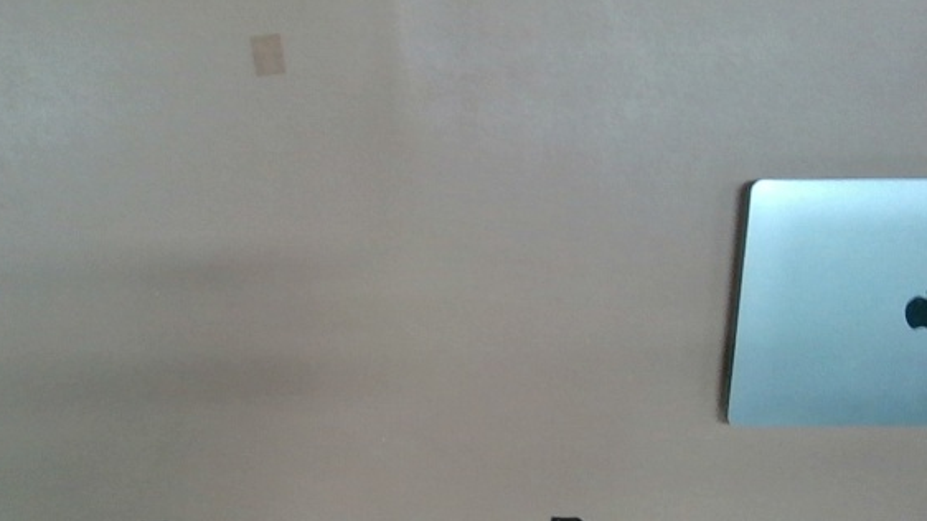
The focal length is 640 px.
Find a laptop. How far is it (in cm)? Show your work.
Position in the image: (830, 340)
Edge pixels: (827, 180), (827, 424)
Span in pixels = 424 - 180 = 244 px
Actual span: about 21.1 cm
Distance from the camera = focal length * actual span / span in pixels = 640 * 21.1 / 244 = 55.3 cm
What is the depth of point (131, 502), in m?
0.572
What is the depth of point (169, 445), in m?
0.561
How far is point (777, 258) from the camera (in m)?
0.521
